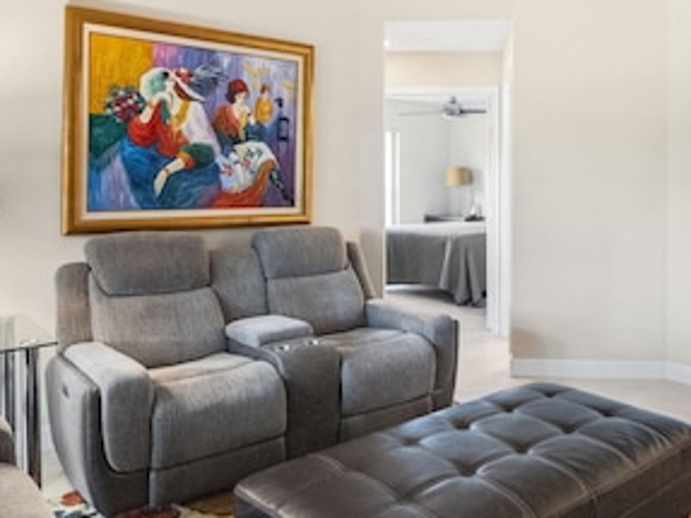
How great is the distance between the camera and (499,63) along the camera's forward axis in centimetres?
578

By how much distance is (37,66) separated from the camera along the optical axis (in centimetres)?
322

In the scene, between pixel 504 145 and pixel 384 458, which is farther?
pixel 504 145

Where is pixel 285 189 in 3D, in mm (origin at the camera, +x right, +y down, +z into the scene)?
(-333, -432, 4024)

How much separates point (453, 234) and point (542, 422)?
477 cm

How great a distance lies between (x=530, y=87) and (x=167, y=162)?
7.30ft

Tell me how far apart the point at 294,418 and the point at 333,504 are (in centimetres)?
115

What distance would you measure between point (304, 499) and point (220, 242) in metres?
2.18

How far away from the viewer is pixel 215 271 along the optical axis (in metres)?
3.55

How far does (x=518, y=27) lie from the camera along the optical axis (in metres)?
4.08

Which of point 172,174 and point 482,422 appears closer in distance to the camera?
point 482,422

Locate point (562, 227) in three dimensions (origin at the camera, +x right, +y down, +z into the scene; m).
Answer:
(1.38, -0.21, 4.13)

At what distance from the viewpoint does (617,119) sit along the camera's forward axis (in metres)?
3.95

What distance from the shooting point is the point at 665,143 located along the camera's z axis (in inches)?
154

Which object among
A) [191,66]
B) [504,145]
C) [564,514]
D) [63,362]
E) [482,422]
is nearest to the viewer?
[564,514]

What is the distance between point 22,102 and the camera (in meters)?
3.20

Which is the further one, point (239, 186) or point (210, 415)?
point (239, 186)

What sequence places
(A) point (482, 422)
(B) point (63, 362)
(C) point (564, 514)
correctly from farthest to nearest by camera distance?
1. (B) point (63, 362)
2. (A) point (482, 422)
3. (C) point (564, 514)

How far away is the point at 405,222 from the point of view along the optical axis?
1034 cm

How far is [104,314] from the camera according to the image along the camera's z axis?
3135 millimetres

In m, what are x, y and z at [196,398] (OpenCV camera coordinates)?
(-0.54, 0.51, 2.70)

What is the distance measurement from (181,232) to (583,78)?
256 centimetres

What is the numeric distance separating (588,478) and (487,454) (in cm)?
30
